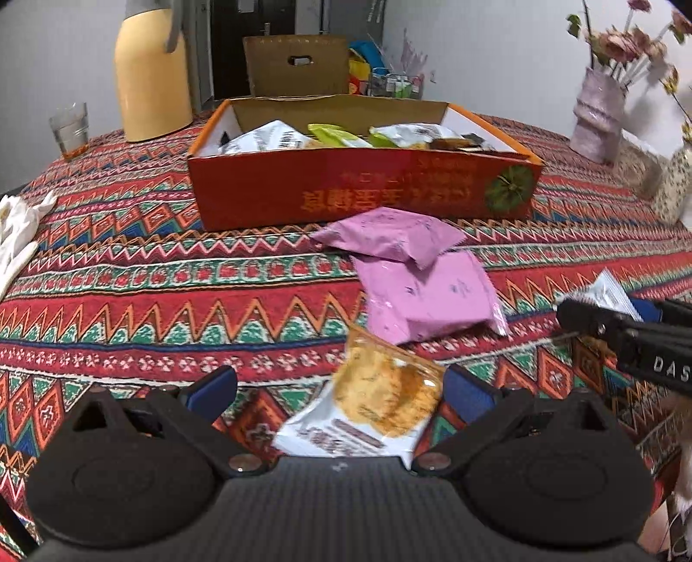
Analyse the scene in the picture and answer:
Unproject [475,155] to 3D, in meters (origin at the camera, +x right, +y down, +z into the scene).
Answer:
(0.113, -0.112, 0.238)

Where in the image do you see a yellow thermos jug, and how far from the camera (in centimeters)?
(152,78), 38.8 centimeters

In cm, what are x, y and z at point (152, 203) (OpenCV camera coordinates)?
(-19.6, -8.9, 28.9)

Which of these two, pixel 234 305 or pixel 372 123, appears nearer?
pixel 234 305

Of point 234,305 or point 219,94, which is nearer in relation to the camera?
point 234,305

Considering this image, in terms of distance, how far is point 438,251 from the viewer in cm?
20.9

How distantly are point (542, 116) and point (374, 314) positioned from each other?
117.1 centimetres

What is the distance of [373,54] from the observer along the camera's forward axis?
209.1 centimetres

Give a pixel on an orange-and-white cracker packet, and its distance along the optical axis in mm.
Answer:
(381, 402), 144 mm

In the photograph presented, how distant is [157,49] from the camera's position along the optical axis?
0.36 m

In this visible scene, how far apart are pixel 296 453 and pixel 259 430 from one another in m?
0.02

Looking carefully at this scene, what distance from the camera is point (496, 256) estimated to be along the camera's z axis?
0.25 meters

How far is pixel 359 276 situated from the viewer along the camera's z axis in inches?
8.11

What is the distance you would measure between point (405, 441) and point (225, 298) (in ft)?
0.46

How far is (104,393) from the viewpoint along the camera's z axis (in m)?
0.08

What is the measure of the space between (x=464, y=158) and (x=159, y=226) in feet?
0.91

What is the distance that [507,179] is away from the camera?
0.26m

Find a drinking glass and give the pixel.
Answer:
(72, 130)

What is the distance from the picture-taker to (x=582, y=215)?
33.8 cm

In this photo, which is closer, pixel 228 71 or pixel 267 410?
pixel 267 410
